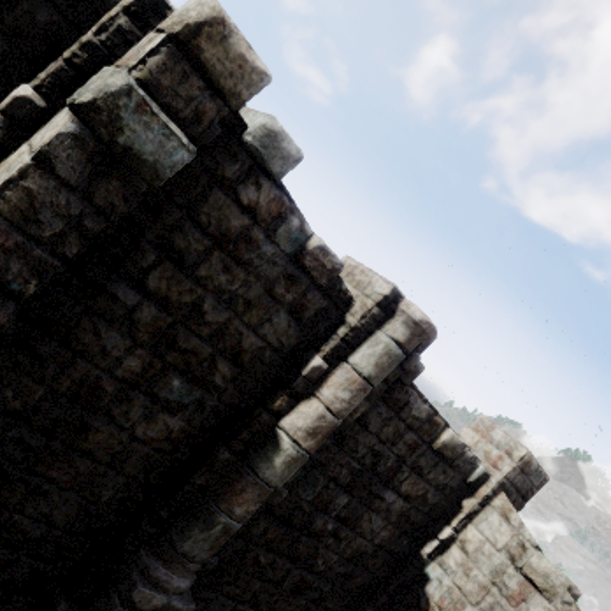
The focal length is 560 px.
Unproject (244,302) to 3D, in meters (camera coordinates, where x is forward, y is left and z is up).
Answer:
(6.78, 0.71, 0.02)

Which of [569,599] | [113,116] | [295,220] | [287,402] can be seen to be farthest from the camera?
[569,599]

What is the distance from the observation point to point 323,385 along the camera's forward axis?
24.1ft

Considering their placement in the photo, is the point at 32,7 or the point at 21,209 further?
the point at 32,7

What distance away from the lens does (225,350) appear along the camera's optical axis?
691 centimetres

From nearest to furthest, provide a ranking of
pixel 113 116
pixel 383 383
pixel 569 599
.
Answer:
pixel 113 116, pixel 383 383, pixel 569 599

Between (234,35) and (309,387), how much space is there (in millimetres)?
4302

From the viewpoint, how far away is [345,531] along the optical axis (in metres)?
9.17

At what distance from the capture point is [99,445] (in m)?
6.64

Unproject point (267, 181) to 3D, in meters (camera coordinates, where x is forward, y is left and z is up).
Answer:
(6.34, 0.41, 1.38)

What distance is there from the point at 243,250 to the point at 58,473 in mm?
3335

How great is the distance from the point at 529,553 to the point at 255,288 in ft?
21.8

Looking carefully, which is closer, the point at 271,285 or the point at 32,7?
the point at 32,7

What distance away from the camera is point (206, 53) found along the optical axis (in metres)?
4.51

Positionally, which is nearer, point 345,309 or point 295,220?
point 295,220

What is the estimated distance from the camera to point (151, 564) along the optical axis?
6.94 metres

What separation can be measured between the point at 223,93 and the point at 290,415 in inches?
163

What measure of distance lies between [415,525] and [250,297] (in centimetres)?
577

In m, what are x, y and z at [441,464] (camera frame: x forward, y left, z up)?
(9.60, -2.38, -2.77)

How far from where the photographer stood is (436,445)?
30.3ft

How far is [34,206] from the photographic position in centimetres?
435

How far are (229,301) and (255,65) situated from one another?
2.80 m

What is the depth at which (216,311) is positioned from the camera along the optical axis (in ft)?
21.9
